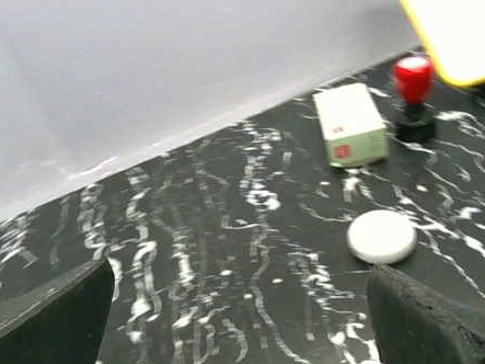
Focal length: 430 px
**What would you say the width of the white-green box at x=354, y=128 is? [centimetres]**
5.8

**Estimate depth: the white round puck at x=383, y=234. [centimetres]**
33.2

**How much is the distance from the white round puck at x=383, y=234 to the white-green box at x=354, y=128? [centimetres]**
12.7

